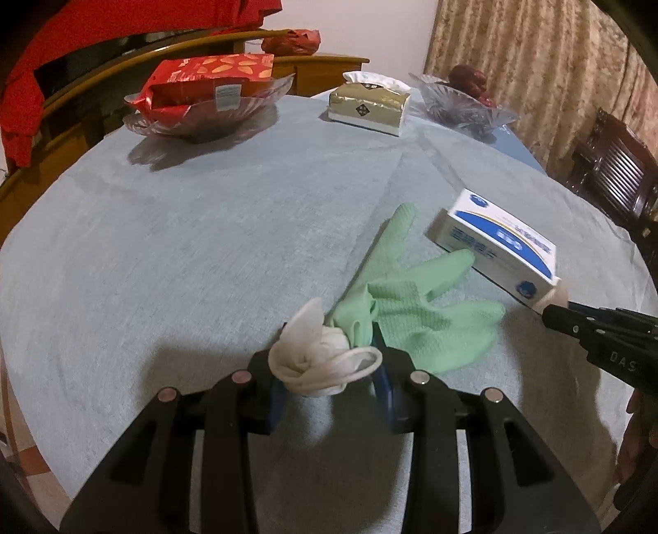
From the viewpoint of this photo, point (x=218, y=200) is 0.206 m away.
The green rubber glove at (x=415, y=312) sits 0.132 m from the camera.
In this image, the depth of the crumpled white wad at (x=321, y=357) is roughly 0.087 m.
The distance between the lens and the red packet at (x=206, y=97) is 0.194 m.
The camera is separated from the gold tissue box at (x=370, y=106) by 0.312 m.
The gold tissue box at (x=370, y=106) and the red packet at (x=206, y=97) are 0.230 m apart.
